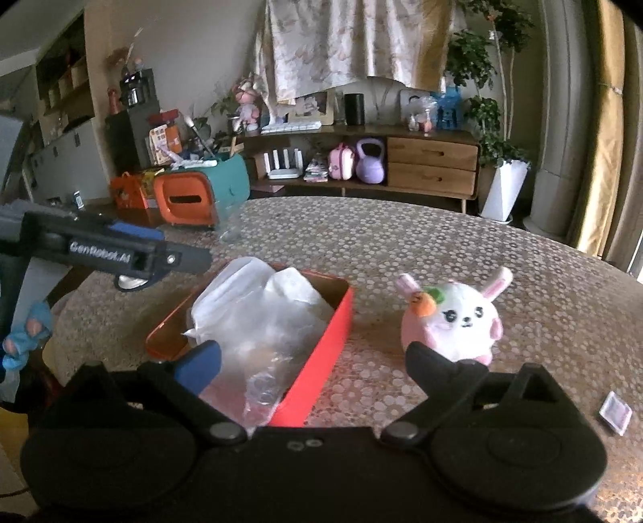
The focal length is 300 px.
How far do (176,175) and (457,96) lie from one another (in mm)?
1657

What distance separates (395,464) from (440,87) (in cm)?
180.5

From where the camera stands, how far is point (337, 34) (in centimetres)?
135.4

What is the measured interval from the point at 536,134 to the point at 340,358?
5.808 feet

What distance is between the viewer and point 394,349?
13.36 inches

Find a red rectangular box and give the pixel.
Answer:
[322,350]

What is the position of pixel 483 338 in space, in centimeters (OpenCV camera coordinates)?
(17.1, 6.4, 26.7)

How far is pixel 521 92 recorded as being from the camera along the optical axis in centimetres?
114.0

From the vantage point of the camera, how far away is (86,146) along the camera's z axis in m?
2.338

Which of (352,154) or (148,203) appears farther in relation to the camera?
(148,203)

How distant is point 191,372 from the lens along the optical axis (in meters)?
0.101

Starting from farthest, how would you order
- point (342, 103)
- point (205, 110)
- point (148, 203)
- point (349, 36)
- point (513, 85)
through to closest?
1. point (148, 203)
2. point (205, 110)
3. point (342, 103)
4. point (349, 36)
5. point (513, 85)

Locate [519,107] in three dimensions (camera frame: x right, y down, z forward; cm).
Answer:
(114.1, -94.2, 119.5)

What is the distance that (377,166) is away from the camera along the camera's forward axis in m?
1.598

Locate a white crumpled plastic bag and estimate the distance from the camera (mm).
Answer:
[261, 318], 314 mm

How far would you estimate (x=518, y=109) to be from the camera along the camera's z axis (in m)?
1.205

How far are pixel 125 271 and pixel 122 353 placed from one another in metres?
0.310

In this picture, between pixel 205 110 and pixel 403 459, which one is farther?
pixel 205 110

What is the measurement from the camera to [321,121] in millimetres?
1795
